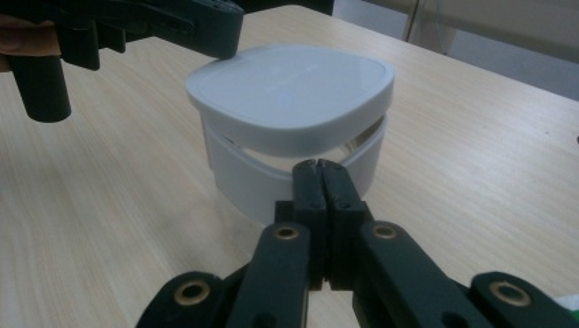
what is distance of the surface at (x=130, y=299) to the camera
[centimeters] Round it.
I'd say 18 cm.
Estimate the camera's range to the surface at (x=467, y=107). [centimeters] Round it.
About 33 cm.
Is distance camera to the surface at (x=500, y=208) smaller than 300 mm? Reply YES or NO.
YES
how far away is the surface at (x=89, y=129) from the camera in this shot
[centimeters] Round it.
The depth is 30 cm.
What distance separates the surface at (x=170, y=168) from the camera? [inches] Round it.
10 in from the camera.
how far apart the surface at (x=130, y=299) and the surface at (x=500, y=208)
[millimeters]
My estimate is 269 mm.
